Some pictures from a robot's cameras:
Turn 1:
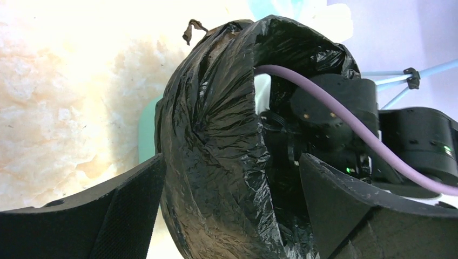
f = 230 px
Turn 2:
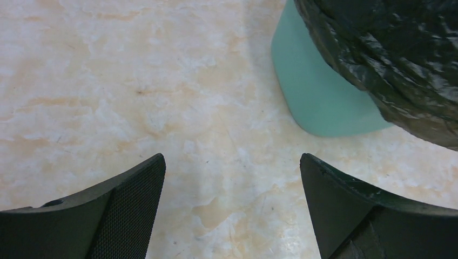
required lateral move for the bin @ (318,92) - right
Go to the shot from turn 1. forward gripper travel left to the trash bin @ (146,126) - 16.4 cm
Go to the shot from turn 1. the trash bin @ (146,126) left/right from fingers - 14.0 cm to the left
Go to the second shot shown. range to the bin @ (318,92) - 24.5 cm
